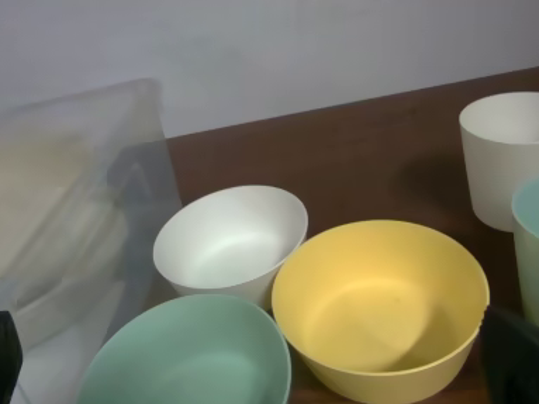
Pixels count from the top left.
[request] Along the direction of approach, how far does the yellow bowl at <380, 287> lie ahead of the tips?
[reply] The yellow bowl at <380, 287> is 183 millimeters ahead.
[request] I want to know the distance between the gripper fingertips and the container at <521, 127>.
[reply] It's 336 millimeters.
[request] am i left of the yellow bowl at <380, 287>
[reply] yes
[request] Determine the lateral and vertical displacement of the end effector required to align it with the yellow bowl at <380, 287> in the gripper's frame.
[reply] Shift 98 millimeters to the right and 136 millimeters down.
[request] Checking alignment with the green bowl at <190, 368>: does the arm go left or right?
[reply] I'd say left.
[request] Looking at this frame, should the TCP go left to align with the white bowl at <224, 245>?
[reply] yes
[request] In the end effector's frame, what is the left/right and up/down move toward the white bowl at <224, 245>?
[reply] Aligning the claw with the white bowl at <224, 245> in gripper coordinates takes 14 millimeters to the left and 156 millimeters down.
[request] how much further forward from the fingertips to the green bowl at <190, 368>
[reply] 144 millimeters in the pointing direction.
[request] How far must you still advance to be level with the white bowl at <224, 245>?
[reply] The white bowl at <224, 245> is 264 millimeters ahead.
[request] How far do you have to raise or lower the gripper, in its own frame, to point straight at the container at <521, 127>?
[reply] The gripper's vertical error to the container at <521, 127>, expressed in its own frame, is 43 millimeters down.
